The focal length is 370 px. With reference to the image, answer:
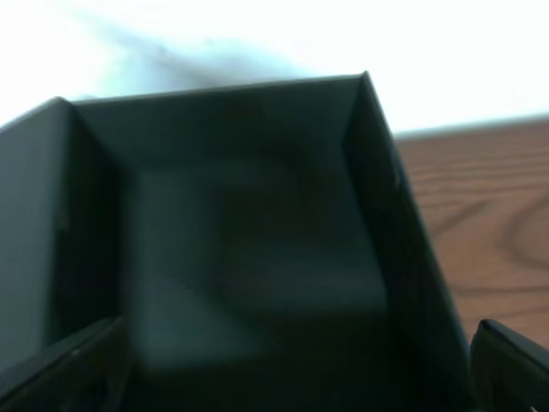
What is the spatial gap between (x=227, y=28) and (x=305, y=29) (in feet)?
0.16

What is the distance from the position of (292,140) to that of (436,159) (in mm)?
125

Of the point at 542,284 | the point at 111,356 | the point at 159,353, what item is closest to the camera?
the point at 111,356

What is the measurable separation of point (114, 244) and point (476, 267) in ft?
0.83

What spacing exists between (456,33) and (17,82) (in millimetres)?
278

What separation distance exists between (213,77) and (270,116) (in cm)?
4.4

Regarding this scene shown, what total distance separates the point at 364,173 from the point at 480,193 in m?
0.11

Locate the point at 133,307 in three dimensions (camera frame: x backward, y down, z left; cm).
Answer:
(-24.3, 6.5, 9.0)

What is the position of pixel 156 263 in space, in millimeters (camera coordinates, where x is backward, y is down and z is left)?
(-257, 39, 80)

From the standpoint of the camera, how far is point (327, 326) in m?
0.24

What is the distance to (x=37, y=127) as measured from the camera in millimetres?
209

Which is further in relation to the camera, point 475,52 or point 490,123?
point 490,123

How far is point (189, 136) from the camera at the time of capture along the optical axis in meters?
0.26

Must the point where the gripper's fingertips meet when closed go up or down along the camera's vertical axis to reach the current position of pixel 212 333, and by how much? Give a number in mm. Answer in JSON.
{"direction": "down", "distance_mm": 47}

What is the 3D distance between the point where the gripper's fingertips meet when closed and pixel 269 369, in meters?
0.15

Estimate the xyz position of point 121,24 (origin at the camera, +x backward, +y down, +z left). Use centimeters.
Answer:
(-20.3, -9.7, 8.1)

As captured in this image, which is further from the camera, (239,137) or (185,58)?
(239,137)

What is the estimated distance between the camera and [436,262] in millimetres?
179

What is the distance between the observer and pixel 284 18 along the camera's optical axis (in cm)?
21.6

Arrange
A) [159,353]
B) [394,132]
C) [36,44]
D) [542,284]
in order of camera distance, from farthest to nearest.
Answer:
[394,132], [542,284], [159,353], [36,44]

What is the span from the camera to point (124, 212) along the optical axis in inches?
10.64

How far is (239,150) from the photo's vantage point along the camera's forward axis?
281mm

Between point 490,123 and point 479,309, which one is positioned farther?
point 490,123

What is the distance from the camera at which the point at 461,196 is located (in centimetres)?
28.6

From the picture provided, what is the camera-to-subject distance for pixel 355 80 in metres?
0.23

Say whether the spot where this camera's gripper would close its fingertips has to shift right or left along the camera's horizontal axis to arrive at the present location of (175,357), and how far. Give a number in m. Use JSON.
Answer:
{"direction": "left", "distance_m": 0.066}

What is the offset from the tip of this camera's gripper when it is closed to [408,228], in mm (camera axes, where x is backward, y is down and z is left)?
(-101, -22, -67)
